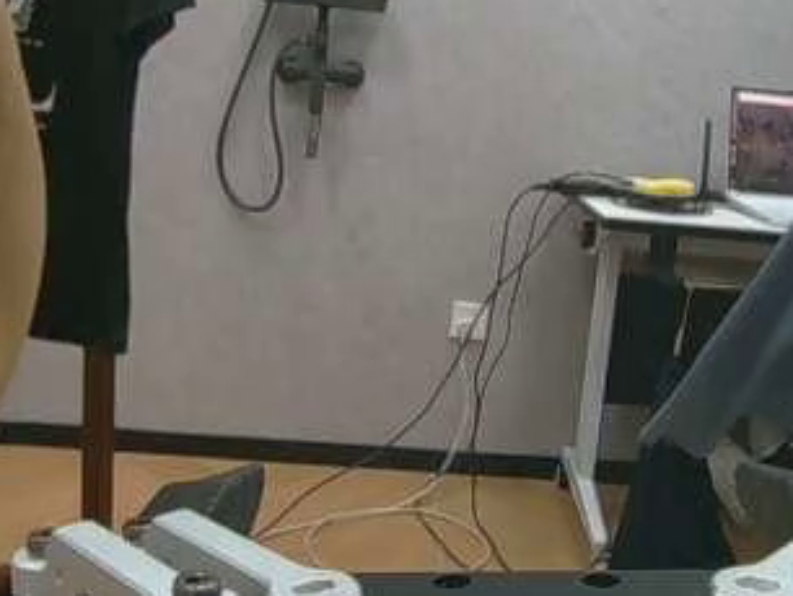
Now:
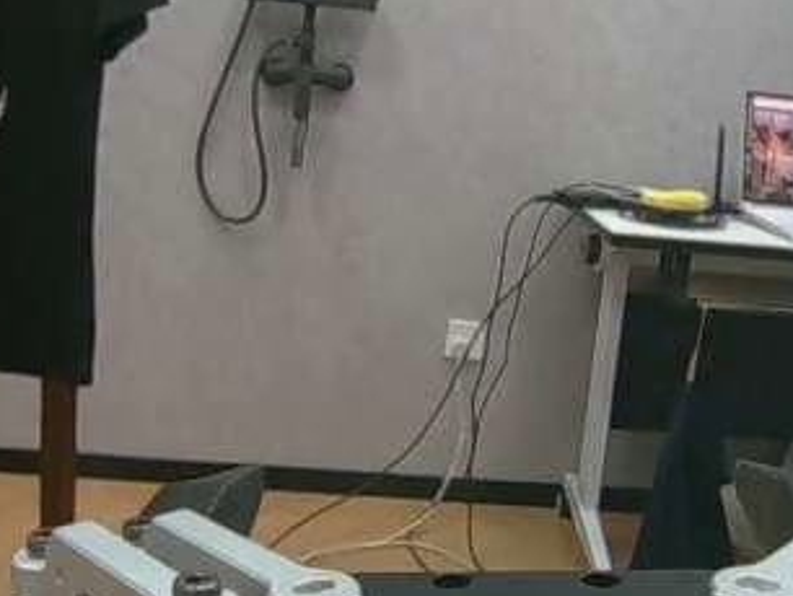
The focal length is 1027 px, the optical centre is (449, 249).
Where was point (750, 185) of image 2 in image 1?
[735, 174]
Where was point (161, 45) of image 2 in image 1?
[185, 44]
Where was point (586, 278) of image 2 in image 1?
[582, 261]
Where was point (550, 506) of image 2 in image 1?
[549, 478]
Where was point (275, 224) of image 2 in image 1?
[291, 212]
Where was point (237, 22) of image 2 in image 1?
[255, 22]
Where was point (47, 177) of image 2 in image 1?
[92, 164]
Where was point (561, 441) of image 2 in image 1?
[559, 417]
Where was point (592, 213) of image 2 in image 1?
[586, 201]
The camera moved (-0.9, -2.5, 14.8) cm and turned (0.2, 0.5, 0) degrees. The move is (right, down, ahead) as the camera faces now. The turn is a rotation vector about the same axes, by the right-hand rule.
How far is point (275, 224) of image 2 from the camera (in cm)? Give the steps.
In image 1: (291, 212)
Lens distortion: small
Without the rotation = (291, 212) rotated by (-0.2, -0.5, 0) degrees = (282, 216)
Shift in y = 216 - 224 = -8 px, too small to triangulate
Depth by eye ~ 221.3 cm
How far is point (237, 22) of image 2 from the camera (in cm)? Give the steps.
In image 1: (255, 22)
Lens distortion: small
Without the rotation = (255, 22) rotated by (-0.2, -0.5, 0) degrees = (246, 25)
Shift in x = 246 - 237 = 9 px, too small to triangulate
Depth by eye ~ 213.0 cm
